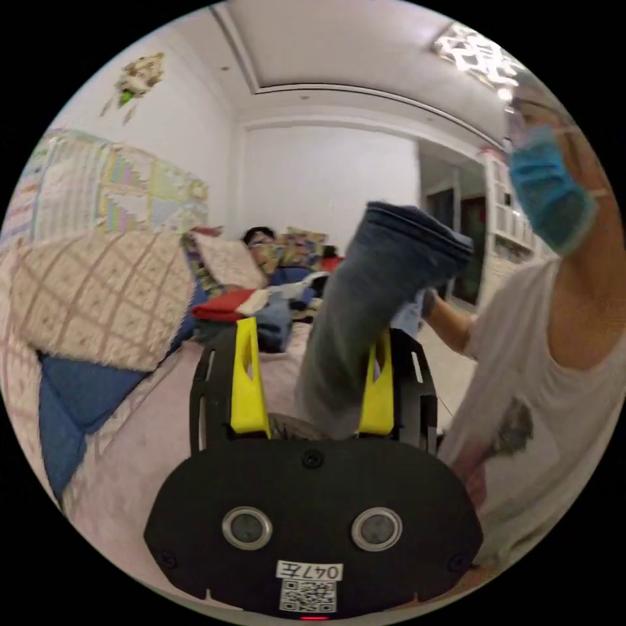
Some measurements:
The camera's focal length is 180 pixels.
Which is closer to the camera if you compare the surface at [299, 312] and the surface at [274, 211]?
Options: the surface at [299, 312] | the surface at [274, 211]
the surface at [299, 312]
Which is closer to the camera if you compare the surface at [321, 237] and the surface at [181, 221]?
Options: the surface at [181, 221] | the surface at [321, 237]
the surface at [181, 221]
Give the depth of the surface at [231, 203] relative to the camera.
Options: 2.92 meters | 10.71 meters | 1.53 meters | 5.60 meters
2.92 meters
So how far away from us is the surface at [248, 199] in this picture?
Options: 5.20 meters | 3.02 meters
3.02 meters
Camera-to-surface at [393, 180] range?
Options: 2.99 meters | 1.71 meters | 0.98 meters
2.99 meters
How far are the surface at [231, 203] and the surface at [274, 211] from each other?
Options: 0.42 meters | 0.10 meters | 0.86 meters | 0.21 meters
0.86 meters
